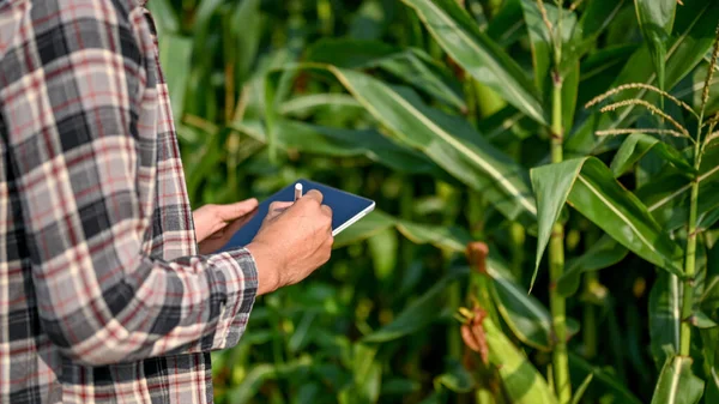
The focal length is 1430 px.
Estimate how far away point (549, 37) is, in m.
2.170
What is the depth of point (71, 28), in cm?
149.6
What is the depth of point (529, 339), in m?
2.325
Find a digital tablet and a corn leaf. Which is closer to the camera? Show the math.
Digital tablet: at (330, 198), depth ≈ 186.7 cm
Corn leaf: at (428, 138), depth ≈ 235.3 cm
Depths: 186.7 < 235.3
Closer to the camera: digital tablet
